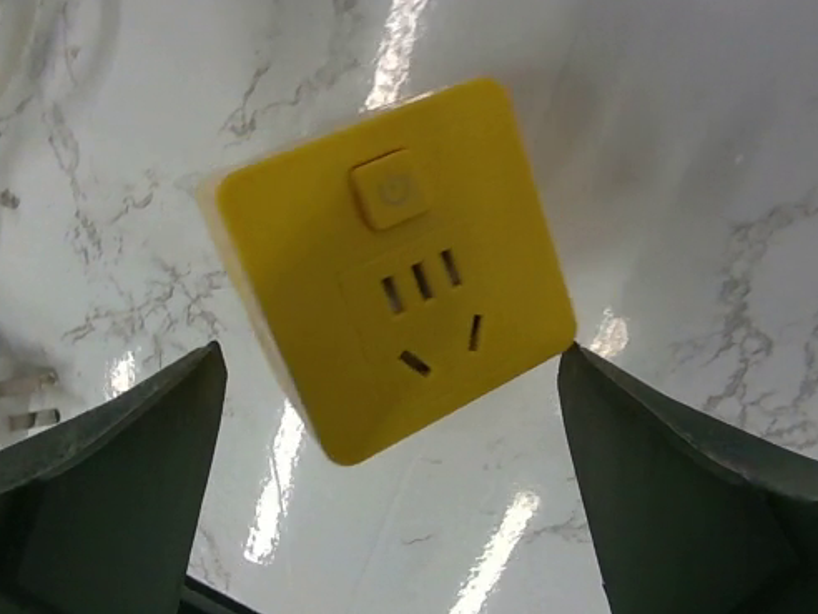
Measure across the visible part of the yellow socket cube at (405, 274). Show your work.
Actual span: about 5.7 cm
Edge pixels: (345, 128), (460, 406)
Apparent span = sqrt((460 - 345)^2 + (406 - 128)^2) = 301 px
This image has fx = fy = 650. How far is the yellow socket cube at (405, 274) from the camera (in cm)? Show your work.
Distance = focal length * actual span / apparent span = 650 * 5.7 / 301 = 12.3 cm
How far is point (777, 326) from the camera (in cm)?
16.7
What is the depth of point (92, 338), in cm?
24.4
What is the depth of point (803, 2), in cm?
14.1
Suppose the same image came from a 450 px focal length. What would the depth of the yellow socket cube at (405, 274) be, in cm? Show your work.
Distance = focal length * actual span / apparent span = 450 * 5.7 / 301 = 8.5 cm
